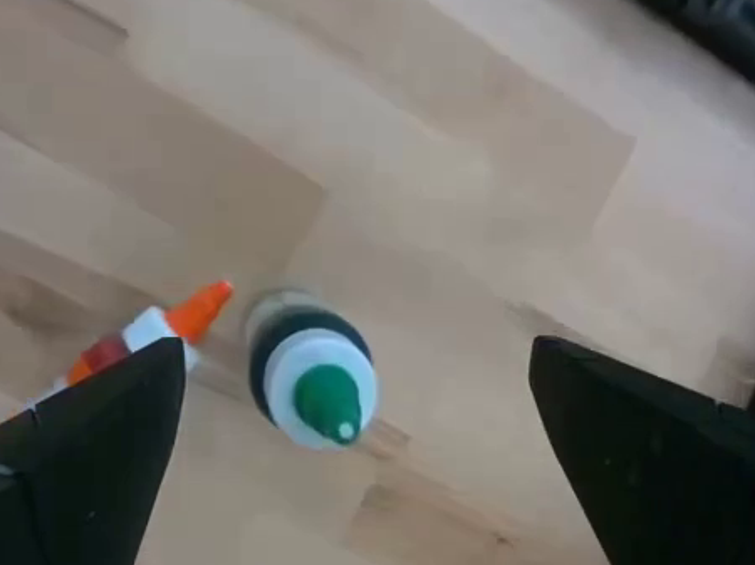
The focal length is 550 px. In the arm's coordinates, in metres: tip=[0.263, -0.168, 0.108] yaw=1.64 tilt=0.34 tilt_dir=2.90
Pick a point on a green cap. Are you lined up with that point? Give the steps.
Green cap: pixel (328, 391)
Spot straight below the gripper: (353, 348)
Offset right in the picture ~ -0.007 m
Offset up in the picture ~ -0.009 m
Picture right, in the arm's axes = (cos(yaw), sin(yaw)) = (cos(1.64), sin(1.64)) = (-0.069, 0.998)
Picture up, in the arm's axes = (-sin(yaw), cos(yaw)) = (-0.998, -0.069)
Move = offset right * picture right + offset up * picture up = -0.007 * (-0.069, 0.998) + (-0.009) * (-0.998, -0.069) = (0.009, -0.006) m
New position = tip + move = (0.263, -0.168) + (0.009, -0.006) = (0.272, -0.174) m
Length of the move = sqrt(0.009**2 + (-0.006)**2) = 0.011 m
Lined up (within 0.02 m)? 0.011 < 0.02, so yes
